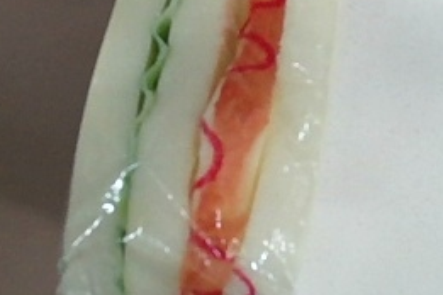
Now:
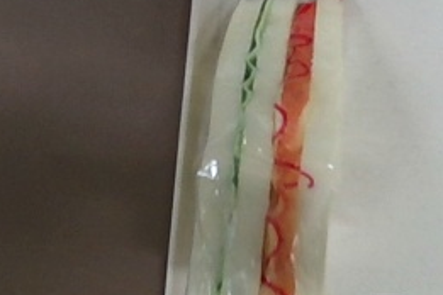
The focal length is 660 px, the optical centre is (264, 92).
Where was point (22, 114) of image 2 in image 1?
out of view
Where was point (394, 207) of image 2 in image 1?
[392, 258]
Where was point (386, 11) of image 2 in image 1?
[429, 52]
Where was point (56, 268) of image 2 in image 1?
out of view
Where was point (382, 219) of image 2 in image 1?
[377, 268]
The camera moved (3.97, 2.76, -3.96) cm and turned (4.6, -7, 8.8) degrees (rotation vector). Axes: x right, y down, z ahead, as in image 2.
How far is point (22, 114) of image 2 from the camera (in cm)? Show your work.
In image 1: out of view, so can't triangulate
Estimated depth ≈ 32.5 cm
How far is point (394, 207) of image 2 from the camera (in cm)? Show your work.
In image 1: (392, 258)
Lens distortion: small
With the camera's turn undone = (392, 258) rotated by (-4.6, 7, -8.8) degrees = (512, 293)
Disparity in x = 512 - 394 = 118 px
Pixels from centre = 512 - 264 = 248 px
Depth = (focal length * move right - pixels from centre * move ahead) / disparity = (660 * 3.97 - 248 * (-3.96)) / 118 = (2620.2 - (-982.08)) / 118 = 3602.28 / 118 = 30.5 cm
